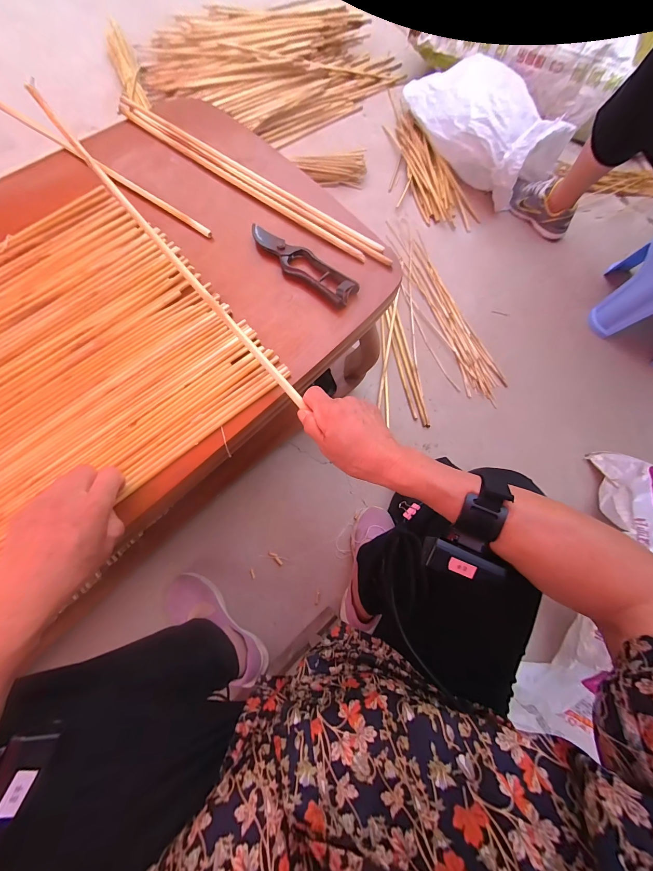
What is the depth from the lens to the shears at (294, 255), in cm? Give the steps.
Opposite edges: (251, 226), (356, 294)
Physical size across the view ~ 18.1 cm
Size in the image = sqrt((356 - 251)**2 + (294 - 226)**2) = 125 px
Focal length ~ 310 px
Distance from the camera = focal length * physical size / size in the image = 310 * 18.1 / 125 = 44.9 cm
